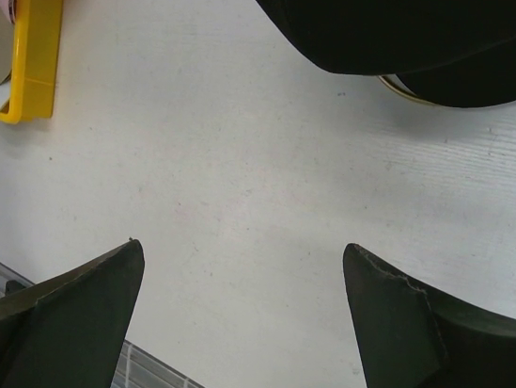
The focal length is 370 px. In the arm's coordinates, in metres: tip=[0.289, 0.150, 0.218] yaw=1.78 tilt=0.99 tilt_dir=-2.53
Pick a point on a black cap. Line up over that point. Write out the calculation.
Black cap: pixel (408, 25)
Going straight down, the gripper lands at: (368, 228)
Offset right in the image ≈ 0.060 m
Offset up in the image ≈ 0.084 m
Image right, in the arm's axes = (cos(yaw), sin(yaw)) = (cos(1.78), sin(1.78)) = (-0.208, 0.978)
Image up, in the arm's axes = (-sin(yaw), cos(yaw)) = (-0.978, -0.208)
Move = offset right × image right + offset up × image up = 0.060 × (-0.208, 0.978) + 0.084 × (-0.978, -0.208) = (-0.095, 0.041) m
Target = tip + move = (0.289, 0.150) + (-0.095, 0.041) = (0.194, 0.191) m
Length of the move = √((-0.095)² + 0.041²) = 0.103 m
Already lined up (within 0.02 m)? 0.103 ≥ 0.02, so no
